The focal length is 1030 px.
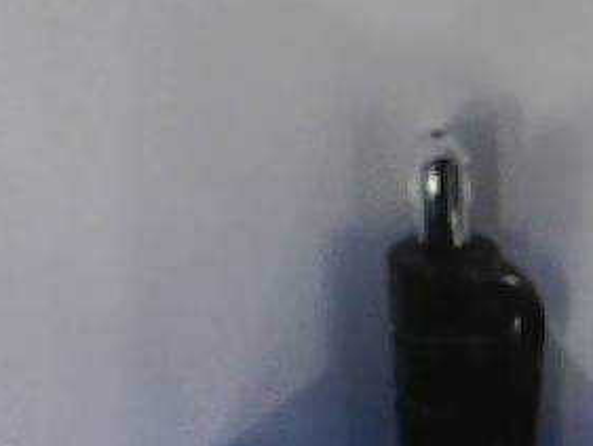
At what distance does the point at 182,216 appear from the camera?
0.109m

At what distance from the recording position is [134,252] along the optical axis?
111mm

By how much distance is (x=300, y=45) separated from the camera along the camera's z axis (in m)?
0.102

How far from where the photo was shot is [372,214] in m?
0.106

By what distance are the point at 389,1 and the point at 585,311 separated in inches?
1.49

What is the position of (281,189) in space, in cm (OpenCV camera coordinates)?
(-0.1, -0.3, 10.7)

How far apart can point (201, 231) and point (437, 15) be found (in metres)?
0.033

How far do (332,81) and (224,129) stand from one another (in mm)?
12

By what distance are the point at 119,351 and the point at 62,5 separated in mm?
36

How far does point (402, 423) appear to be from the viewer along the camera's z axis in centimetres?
10.7

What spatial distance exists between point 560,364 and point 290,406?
1.18 inches

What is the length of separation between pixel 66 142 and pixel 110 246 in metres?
0.011

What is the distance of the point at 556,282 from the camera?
106mm

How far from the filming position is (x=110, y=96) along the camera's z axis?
10.6 centimetres

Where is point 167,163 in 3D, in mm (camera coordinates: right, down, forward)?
(-13, -6, 108)

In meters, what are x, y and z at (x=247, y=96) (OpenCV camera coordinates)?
(-0.005, -0.012, 0.104)

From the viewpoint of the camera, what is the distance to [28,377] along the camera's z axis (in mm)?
117

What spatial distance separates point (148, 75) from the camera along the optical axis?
105mm
